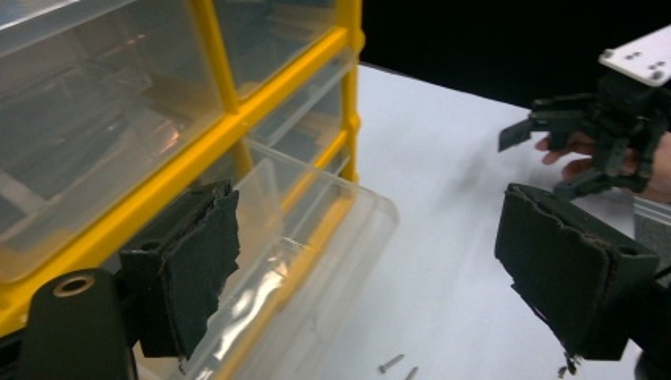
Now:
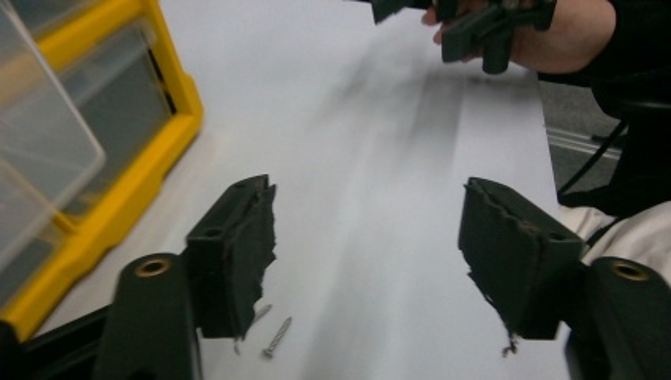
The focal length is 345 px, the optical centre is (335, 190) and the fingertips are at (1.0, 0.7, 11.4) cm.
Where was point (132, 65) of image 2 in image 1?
[325, 174]
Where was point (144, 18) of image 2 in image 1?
[347, 146]
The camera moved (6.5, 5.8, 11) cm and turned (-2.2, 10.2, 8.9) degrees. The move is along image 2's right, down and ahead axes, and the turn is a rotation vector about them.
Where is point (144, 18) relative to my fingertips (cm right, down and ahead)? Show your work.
Same point in image 1: (347, 146)
Lens distortion: small
With the camera's turn undone = (347, 146) rotated by (2.2, -10.2, -8.9) degrees = (277, 135)
Shift in x = 277 - 144 = 133 px
Pixels from centre = 277 - 335 = -58 px
Depth = (focal length · move right - pixels from centre · move ahead) / shift = (345 · 6.5 - (-58) · 11) / 133 = (2242.5 - (-638)) / 133 = 2880.5 / 133 = 21.7 cm
Right of the camera ≈ -12.2 cm
Down from the camera ≈ -11.0 cm
From the fingertips = (right, down, depth) - fingertips = (-12.2, -11.0, 21.7) - (1.0, 0.7, 11.4) = (-13.2, -11.7, 10.3) cm
Is that point where the fingertips would close? no
